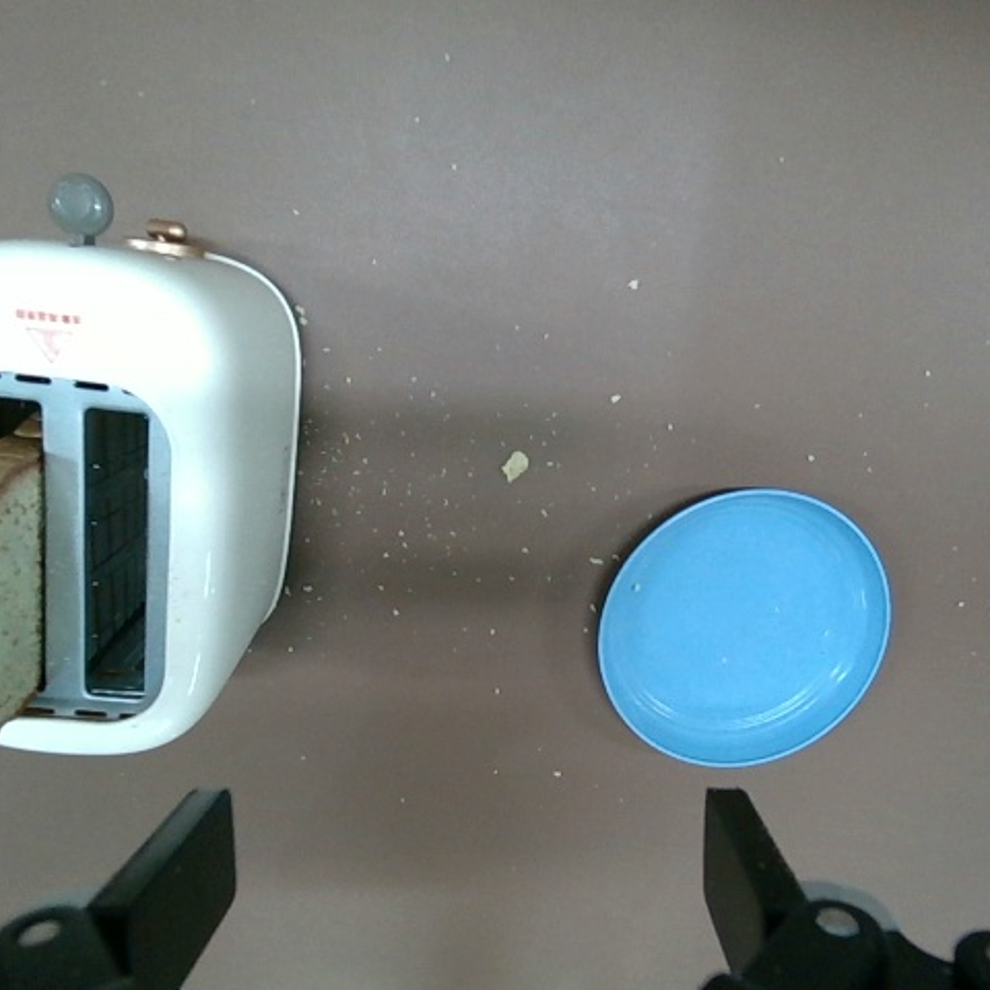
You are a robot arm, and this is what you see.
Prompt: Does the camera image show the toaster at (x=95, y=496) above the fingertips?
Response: yes

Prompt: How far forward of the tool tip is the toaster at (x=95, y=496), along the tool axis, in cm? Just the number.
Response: 18.1

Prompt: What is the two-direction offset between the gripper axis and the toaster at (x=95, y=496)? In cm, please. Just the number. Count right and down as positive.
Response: -17.3, -5.0

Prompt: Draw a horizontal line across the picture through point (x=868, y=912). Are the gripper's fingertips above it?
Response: yes

